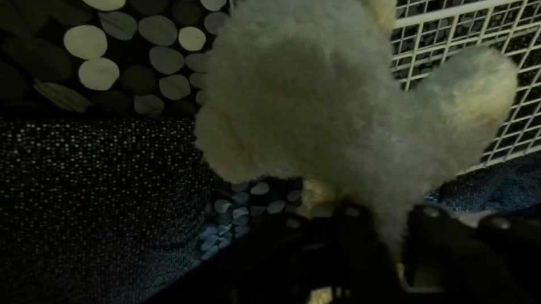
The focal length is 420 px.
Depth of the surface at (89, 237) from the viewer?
Judging by eye, the surface at (89, 237) is 71.4 centimetres from the camera.
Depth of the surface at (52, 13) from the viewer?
Judging by eye, the surface at (52, 13) is 55.6 centimetres from the camera.
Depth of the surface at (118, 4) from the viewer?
Judging by eye, the surface at (118, 4) is 57.4 centimetres from the camera.
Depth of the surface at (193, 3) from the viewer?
Judging by eye, the surface at (193, 3) is 60.5 centimetres from the camera.
